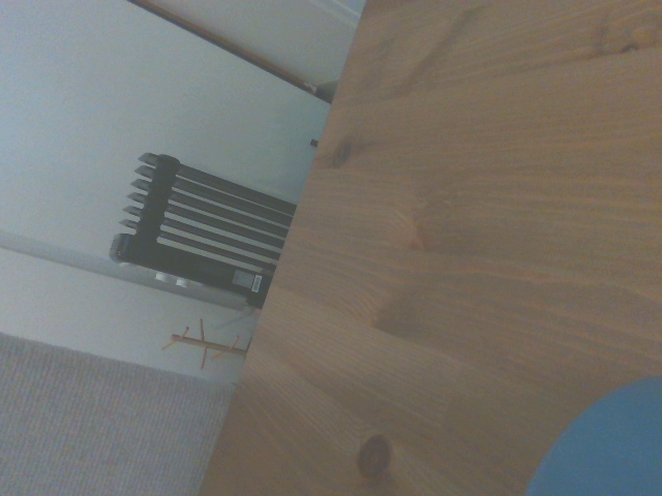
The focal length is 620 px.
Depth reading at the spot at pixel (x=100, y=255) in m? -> 2.32m
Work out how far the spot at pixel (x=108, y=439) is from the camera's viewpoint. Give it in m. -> 0.49m
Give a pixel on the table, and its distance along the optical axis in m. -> (x=465, y=207), 0.31m
